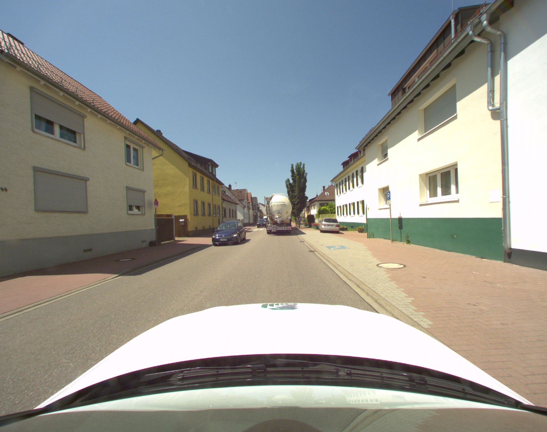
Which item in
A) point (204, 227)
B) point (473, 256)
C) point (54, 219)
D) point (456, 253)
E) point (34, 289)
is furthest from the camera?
point (204, 227)

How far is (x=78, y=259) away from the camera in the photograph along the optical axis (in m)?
9.16

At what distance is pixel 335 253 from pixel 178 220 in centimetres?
1617

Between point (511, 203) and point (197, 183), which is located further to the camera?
point (197, 183)

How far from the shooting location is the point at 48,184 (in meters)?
8.17

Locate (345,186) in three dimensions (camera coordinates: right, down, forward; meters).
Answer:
(10.38, -4.13, 32.12)

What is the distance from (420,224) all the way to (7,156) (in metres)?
15.0

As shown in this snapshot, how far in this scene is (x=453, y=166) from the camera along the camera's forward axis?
7.91 m

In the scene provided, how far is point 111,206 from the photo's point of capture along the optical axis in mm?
11226

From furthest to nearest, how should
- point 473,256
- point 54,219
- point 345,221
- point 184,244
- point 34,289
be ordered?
1. point 345,221
2. point 184,244
3. point 54,219
4. point 473,256
5. point 34,289

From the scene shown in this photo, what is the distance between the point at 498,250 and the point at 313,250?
21.4ft

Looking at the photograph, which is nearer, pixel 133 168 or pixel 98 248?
pixel 98 248

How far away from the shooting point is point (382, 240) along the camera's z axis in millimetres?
12195

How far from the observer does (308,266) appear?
718cm

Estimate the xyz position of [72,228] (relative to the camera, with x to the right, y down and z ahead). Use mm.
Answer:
(-8132, 491, 9075)

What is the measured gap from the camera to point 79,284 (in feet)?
19.4

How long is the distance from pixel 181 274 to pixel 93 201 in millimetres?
6916

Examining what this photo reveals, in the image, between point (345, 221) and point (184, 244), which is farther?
point (345, 221)

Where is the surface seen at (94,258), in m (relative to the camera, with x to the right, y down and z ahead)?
(-7.86, 1.84, 9.81)

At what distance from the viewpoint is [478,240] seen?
6568mm

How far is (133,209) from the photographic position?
13147mm

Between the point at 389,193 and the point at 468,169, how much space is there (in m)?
5.46

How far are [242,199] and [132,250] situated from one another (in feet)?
136
